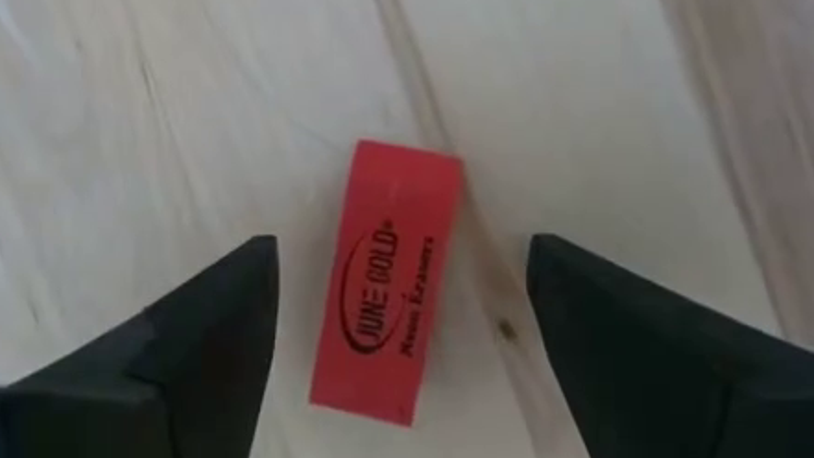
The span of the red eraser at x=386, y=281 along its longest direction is 4.8 cm.
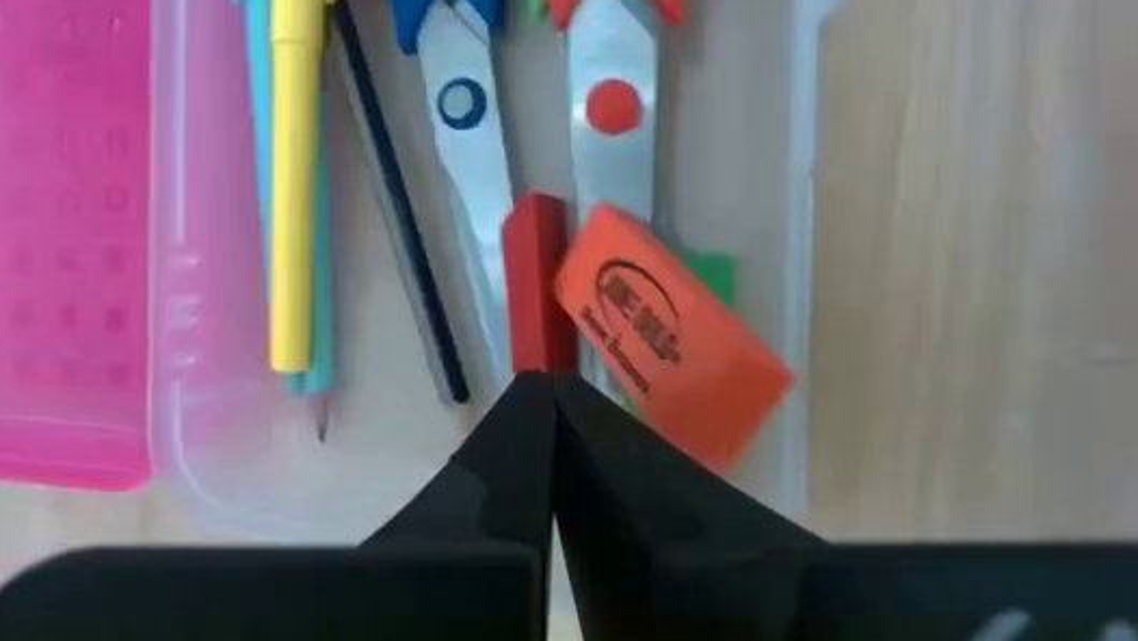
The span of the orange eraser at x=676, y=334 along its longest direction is 4.5 cm.
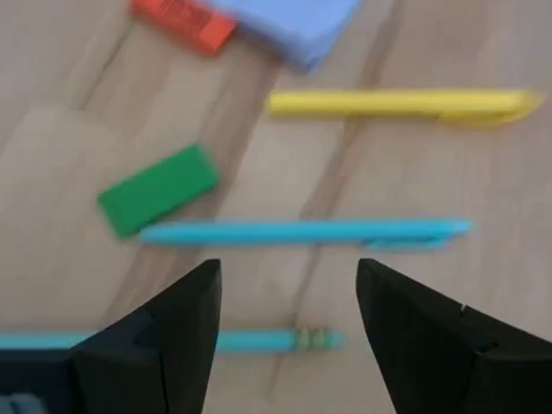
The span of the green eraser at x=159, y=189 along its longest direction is 5.0 cm.
